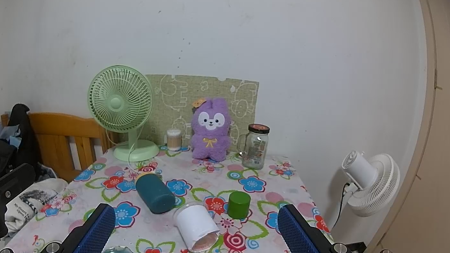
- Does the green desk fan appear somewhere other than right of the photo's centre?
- Yes
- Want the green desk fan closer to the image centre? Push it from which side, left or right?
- Left
